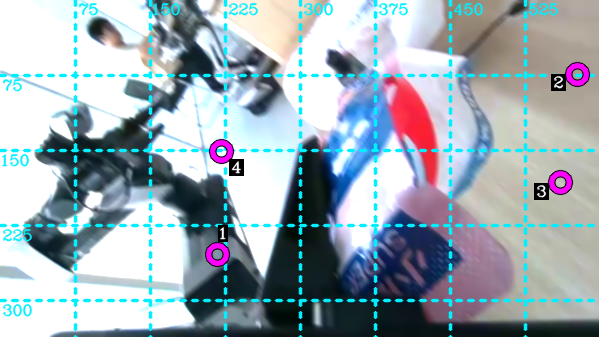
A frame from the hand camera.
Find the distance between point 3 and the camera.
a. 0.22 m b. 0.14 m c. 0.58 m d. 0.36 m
d. 0.36 m
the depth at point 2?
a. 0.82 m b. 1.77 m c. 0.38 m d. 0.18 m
c. 0.38 m
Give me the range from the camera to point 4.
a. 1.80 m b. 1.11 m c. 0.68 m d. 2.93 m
d. 2.93 m
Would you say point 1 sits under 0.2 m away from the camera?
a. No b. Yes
a. No
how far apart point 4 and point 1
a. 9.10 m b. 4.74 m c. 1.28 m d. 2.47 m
d. 2.47 m
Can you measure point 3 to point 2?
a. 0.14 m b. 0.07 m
a. 0.14 m
